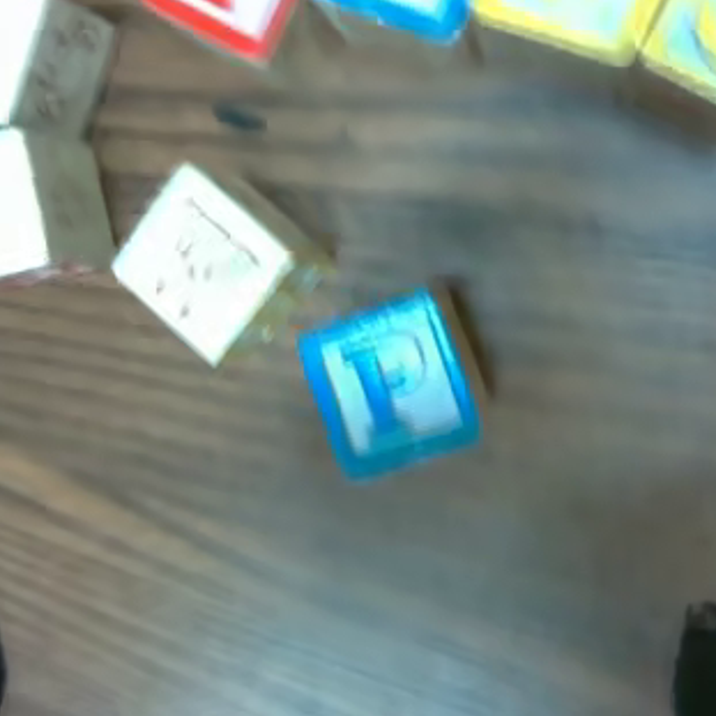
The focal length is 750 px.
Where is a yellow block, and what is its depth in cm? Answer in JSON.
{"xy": [574, 3], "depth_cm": 12.9}
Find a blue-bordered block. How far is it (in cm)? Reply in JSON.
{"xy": [390, 360], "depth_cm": 14.6}
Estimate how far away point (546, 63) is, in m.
0.144
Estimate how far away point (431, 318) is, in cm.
14.4
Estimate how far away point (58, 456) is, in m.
0.203
